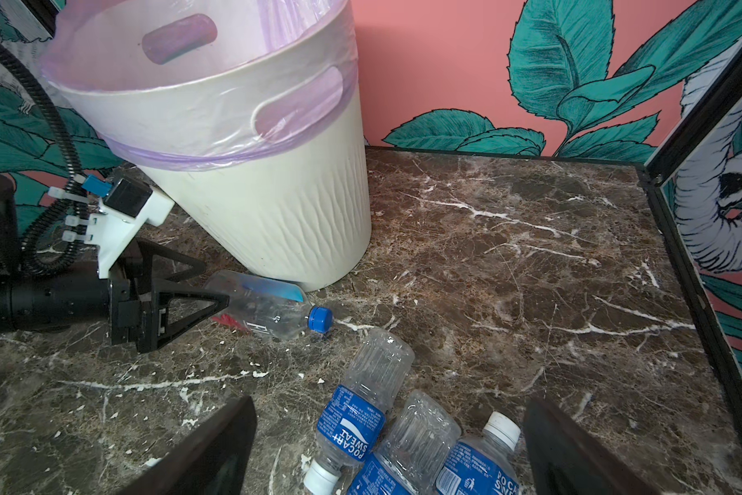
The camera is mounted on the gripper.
Ranked by vertical place in the image, with rank 1 nearest the top edge, which of the blue-capped bottle at pixel [269, 310] or the white-capped bottle at pixel [480, 465] has the higher-numbered rank? Answer in JSON. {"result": "the white-capped bottle"}
Between the blue-capped bottle at pixel [269, 310] and the white-capped bottle at pixel [480, 465], which would min() with key set to pixel x return, the white-capped bottle at pixel [480, 465] or the blue-capped bottle at pixel [269, 310]? Answer in JSON. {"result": "the blue-capped bottle"}
If every pixel's x is replaced by the image width minus x, which side of the white-capped bottle at pixel [480, 465] does the blue-capped bottle at pixel [269, 310] land on, left or right? Answer in JSON. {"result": "right"}
